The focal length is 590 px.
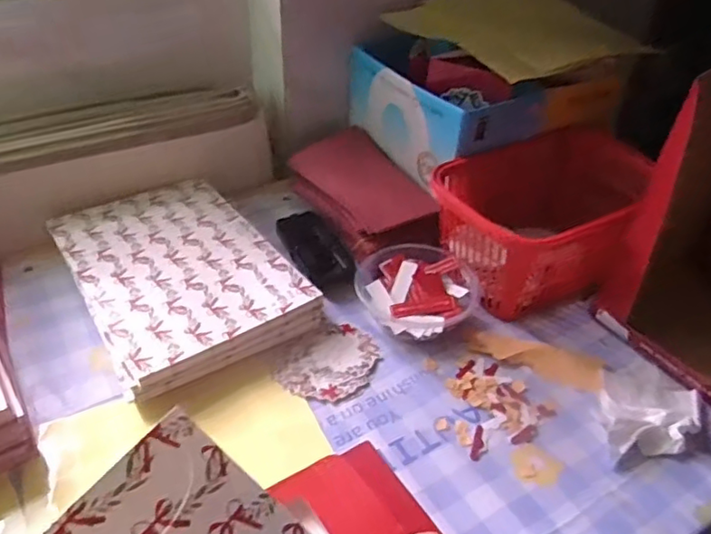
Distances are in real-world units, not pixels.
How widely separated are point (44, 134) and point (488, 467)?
56.8cm

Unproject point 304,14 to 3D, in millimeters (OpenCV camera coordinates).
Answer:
(-80, -398, 932)

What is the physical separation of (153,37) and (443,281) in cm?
88.2

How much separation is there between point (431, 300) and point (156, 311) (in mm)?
247

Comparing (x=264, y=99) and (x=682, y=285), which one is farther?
(x=264, y=99)

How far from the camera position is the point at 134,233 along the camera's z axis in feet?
2.004

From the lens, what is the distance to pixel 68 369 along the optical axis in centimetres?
51.6

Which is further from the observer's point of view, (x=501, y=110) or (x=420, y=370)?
(x=501, y=110)

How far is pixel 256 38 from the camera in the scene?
28.33 inches

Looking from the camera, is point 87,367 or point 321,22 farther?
point 321,22

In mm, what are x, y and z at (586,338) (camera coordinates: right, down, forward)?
(219, 67, 562)

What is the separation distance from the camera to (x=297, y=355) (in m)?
0.529

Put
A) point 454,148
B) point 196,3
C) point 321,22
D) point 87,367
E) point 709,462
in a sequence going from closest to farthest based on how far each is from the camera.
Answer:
point 709,462 → point 87,367 → point 454,148 → point 321,22 → point 196,3

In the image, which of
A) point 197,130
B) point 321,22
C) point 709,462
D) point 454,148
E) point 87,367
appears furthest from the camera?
point 321,22

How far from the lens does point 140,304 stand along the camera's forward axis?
526mm

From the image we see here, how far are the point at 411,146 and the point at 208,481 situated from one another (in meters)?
0.475

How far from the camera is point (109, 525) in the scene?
9.64 inches

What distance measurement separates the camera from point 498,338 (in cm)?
55.4

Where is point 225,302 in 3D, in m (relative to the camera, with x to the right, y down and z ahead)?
(-0.117, 0.032, 0.533)

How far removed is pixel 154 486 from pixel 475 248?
0.375 meters

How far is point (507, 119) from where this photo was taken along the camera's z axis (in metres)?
0.642

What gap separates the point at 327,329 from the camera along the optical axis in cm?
55.4

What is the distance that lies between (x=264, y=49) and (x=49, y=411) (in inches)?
18.15
